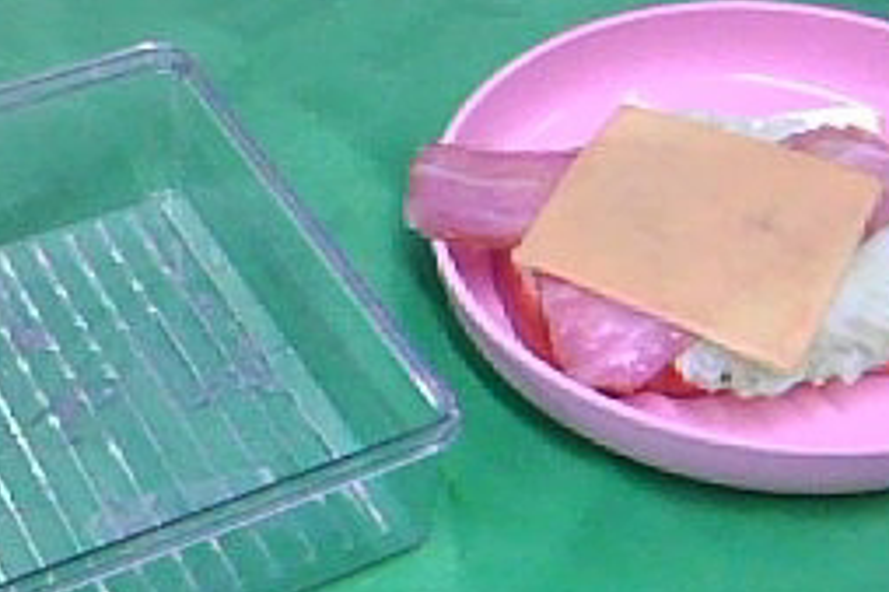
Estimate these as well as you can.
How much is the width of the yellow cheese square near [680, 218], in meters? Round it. 0.08 m
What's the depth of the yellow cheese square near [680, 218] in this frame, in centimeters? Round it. 49 cm
